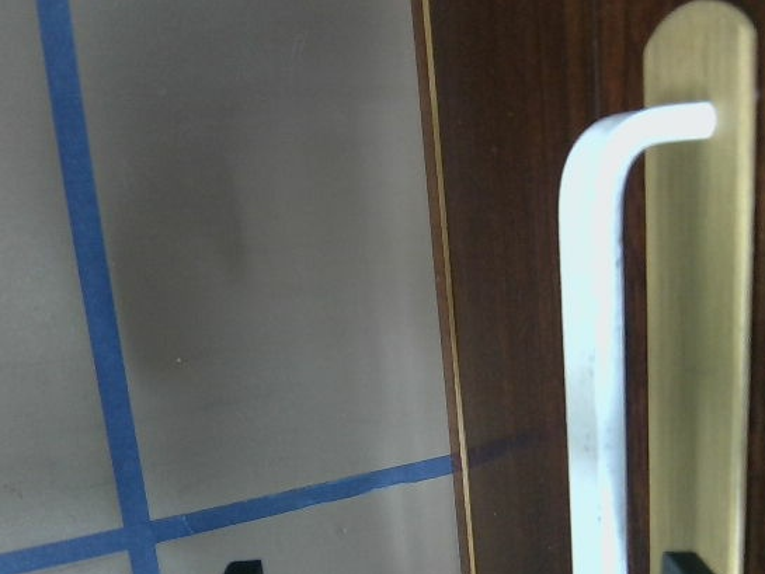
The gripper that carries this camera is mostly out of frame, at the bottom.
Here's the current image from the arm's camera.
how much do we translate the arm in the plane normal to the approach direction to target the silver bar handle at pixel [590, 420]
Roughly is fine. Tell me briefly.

That's 0.03 meters to the right and 0.04 meters up.

